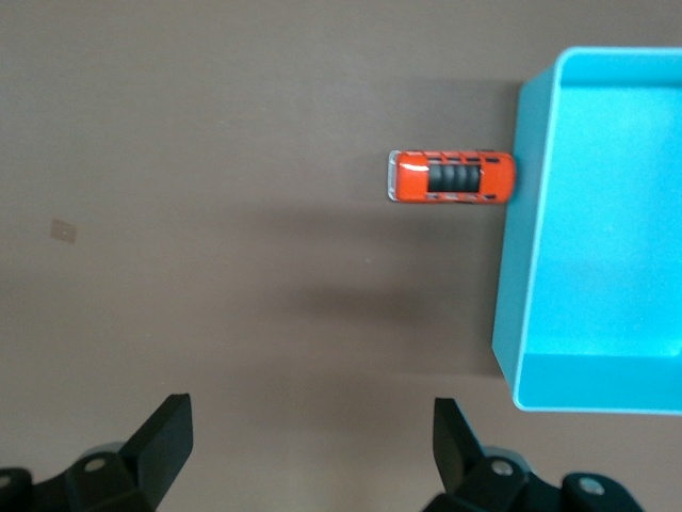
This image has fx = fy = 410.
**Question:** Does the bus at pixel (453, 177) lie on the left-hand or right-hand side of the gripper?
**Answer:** right

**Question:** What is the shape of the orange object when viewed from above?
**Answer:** An elongated rectangle with rounded corners

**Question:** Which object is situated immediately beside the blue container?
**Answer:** An orange toy vehicle

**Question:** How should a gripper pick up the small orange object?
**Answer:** It should close gently on the two long sides of the object and lift it clear of the nearby container wall.

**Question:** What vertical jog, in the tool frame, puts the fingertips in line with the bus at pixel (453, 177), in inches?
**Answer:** 4.3 inches up

